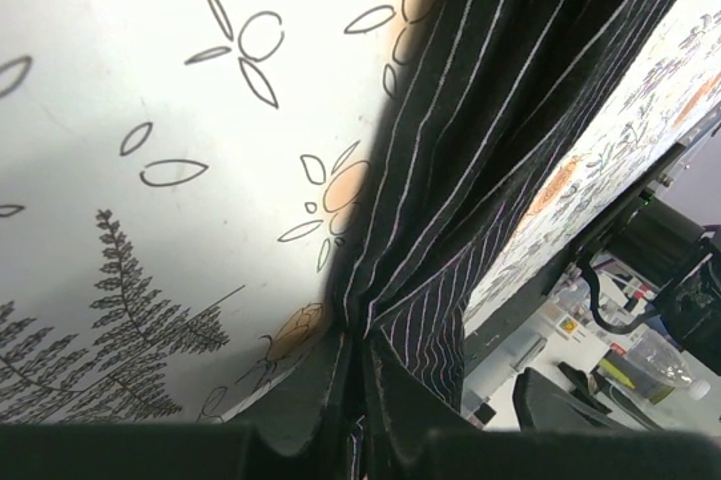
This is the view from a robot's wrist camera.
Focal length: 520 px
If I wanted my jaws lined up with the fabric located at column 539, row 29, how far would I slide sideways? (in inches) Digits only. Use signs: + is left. -1.5
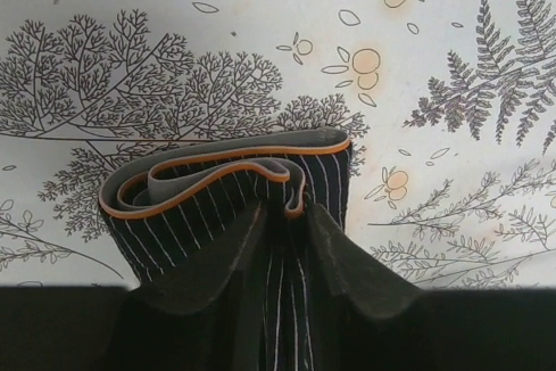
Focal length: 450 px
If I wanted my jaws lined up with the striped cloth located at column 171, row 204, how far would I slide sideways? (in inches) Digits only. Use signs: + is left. 1.4
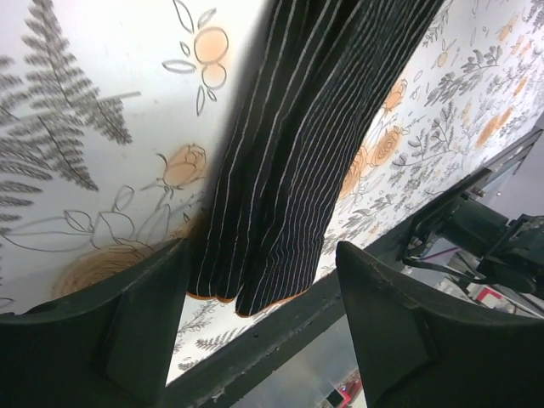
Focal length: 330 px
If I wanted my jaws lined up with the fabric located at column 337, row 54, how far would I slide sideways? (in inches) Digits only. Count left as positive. -1.2
